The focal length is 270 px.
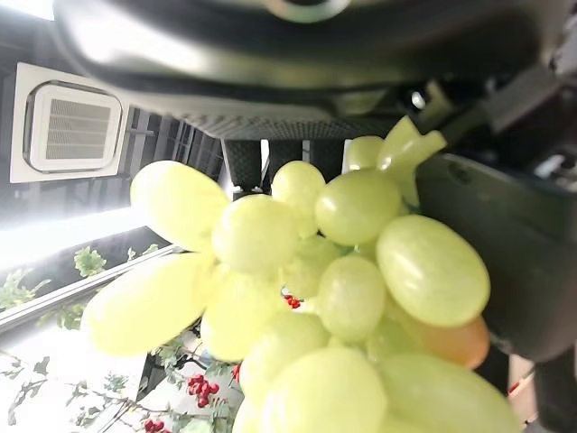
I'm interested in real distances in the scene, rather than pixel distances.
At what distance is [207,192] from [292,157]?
4.9 centimetres

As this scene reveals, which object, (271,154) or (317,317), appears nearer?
(317,317)

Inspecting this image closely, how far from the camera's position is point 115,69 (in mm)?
51

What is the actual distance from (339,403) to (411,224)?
0.149ft

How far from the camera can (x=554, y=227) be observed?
0.044 m

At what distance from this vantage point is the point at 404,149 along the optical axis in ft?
0.222

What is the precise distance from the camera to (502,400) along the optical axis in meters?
0.064

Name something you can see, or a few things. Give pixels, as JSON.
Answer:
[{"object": "green grapes", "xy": [359, 271]}]

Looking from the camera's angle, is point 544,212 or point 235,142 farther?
point 235,142

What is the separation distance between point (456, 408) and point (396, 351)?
17mm

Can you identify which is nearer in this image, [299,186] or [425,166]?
[425,166]

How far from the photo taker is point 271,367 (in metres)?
0.080

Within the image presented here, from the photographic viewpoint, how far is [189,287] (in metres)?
0.084

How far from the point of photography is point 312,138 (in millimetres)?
92

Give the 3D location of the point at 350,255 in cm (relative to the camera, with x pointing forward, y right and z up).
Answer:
(8.6, 2.0, -1.2)

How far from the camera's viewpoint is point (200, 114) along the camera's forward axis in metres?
0.063

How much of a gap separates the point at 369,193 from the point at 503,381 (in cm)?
7.1

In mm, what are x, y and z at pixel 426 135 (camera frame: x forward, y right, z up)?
(60, 30, 18)
